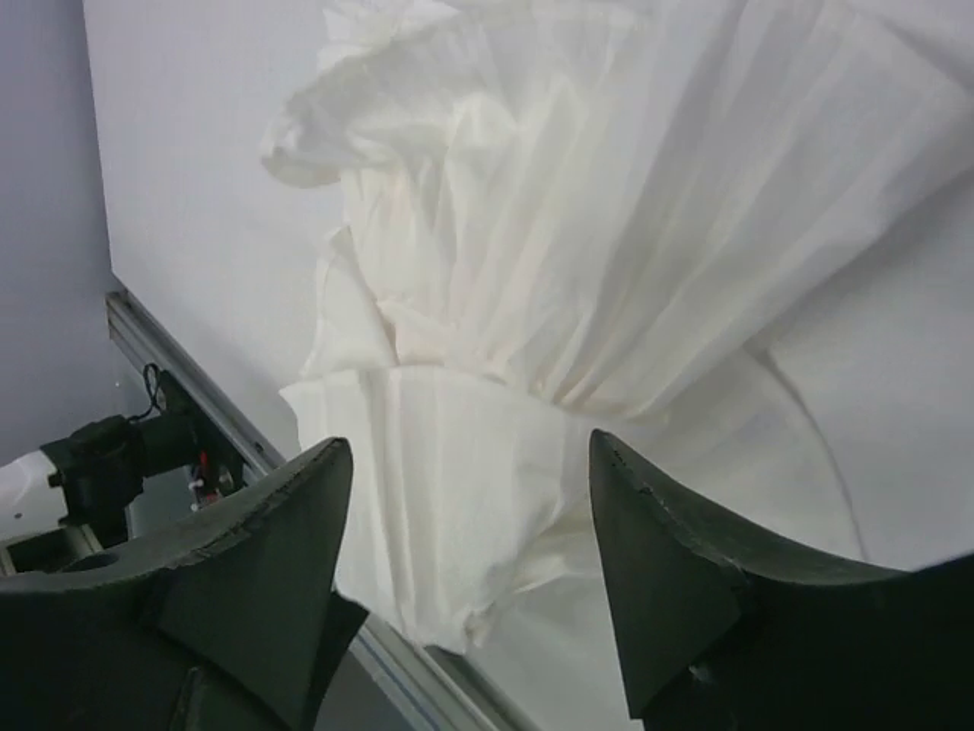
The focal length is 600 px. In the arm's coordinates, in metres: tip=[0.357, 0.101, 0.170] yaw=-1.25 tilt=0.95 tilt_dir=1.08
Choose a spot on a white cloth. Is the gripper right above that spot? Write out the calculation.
White cloth: at (597, 191)
Spot straight below the gripper: (707, 356)
Offset right in the image ≈ -0.055 m
Offset up in the image ≈ 0.067 m
Image right, in the arm's axes = (cos(yaw), sin(yaw)) = (cos(-1.25), sin(-1.25)) = (0.315, -0.949)
Image up, in the arm's axes = (-sin(yaw), cos(yaw)) = (0.949, 0.315)
Move = offset right × image right + offset up × image up = -0.055 × (0.315, -0.949) + 0.067 × (0.949, 0.315) = (0.046, 0.073) m
New position = tip + move = (0.357, 0.101) + (0.046, 0.073) = (0.403, 0.174) m
Distance to move = √(0.046² + 0.073²) = 0.086 m
Lined up (within 0.02 m)? 0.086 ≥ 0.02, so no
